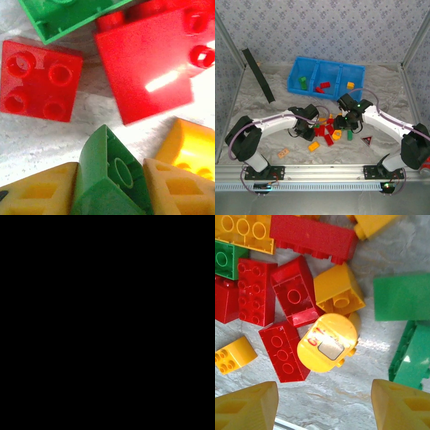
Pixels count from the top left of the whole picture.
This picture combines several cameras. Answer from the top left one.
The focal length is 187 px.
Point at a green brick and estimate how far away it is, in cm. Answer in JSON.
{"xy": [103, 189], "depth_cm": 5.8}
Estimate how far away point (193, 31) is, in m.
0.08
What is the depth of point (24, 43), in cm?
8.9
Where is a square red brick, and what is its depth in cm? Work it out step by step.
Location: (40, 80)
Opposite edges: (1, 75), (77, 88)
Span in pixels = √((77 - 1)² + (88 - 75)²) = 77 px
Physical span ≈ 3.1 cm
Depth = focal length · physical span / span in pixels = 187 · 3.1 / 77 = 7.5 cm
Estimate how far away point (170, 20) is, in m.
0.06
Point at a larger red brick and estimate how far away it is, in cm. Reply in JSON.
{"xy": [143, 68], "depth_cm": 6.9}
